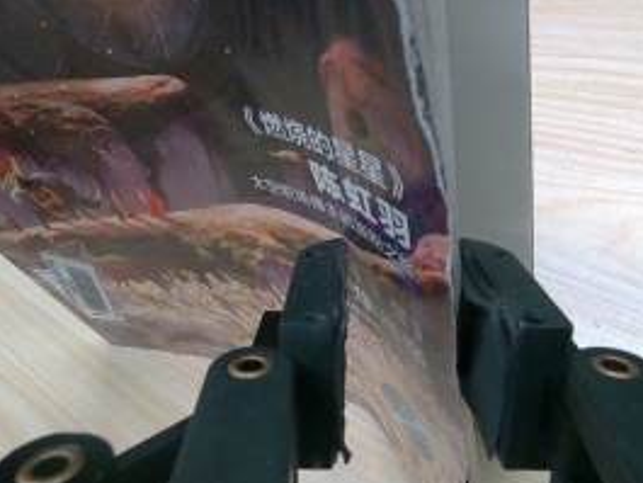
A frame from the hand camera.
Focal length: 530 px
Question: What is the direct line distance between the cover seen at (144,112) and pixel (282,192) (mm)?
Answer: 34 mm

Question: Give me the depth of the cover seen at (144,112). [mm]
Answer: 110 mm

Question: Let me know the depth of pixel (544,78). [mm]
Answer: 271 mm

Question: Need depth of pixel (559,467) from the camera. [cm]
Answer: 7.2 cm

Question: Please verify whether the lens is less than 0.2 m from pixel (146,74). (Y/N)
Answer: Y

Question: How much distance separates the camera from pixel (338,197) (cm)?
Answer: 9.0 cm

